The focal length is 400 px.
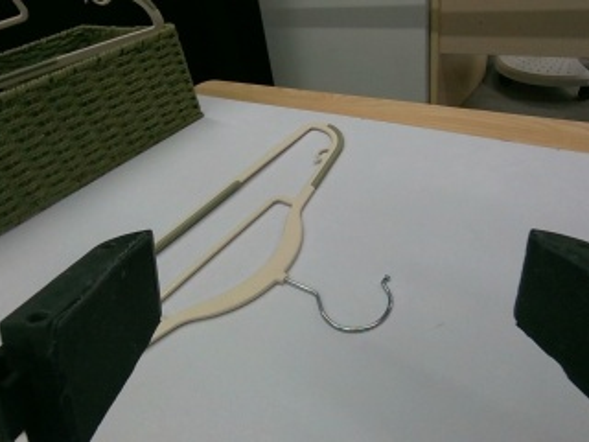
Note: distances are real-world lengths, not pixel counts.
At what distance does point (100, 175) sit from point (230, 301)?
0.290 m

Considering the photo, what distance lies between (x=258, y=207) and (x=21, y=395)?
12.05 inches

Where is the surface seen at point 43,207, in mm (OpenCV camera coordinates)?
(-270, -15, 433)

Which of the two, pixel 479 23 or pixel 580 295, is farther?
pixel 479 23

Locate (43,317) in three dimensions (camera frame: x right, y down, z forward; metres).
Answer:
(-0.039, 0.015, 0.062)

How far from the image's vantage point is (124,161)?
492 mm

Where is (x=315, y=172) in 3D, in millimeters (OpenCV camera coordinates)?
(21, -47, 385)

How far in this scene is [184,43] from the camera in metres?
1.273

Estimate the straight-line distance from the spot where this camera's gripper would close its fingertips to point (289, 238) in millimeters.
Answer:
207

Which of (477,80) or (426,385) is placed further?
(477,80)

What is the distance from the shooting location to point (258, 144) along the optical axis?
1.515 feet

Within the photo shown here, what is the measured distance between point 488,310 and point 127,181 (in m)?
0.386

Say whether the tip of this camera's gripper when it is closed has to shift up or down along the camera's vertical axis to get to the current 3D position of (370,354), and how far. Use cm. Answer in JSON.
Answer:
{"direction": "down", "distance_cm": 7.0}

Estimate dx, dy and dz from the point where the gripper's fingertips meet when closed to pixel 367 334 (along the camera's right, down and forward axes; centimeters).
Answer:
(3.3, 6.2, 12.7)

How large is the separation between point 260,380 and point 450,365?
4.16 inches

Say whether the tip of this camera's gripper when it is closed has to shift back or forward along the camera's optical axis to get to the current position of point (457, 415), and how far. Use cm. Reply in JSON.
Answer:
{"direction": "forward", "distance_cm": 8.2}

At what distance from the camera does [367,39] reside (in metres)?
1.496

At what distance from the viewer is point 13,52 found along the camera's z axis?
0.579 meters

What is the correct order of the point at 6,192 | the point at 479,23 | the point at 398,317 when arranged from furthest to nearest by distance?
the point at 479,23
the point at 6,192
the point at 398,317

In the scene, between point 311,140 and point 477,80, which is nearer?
point 311,140

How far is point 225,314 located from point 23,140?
29.7cm

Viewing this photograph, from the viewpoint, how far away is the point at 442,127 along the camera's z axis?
44.6 centimetres

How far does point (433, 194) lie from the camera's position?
32.9cm

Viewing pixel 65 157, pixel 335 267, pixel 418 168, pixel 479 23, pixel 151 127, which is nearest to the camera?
pixel 335 267

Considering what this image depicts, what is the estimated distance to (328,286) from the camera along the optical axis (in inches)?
10.85

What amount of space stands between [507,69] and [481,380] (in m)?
1.810

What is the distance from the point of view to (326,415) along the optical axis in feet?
0.679
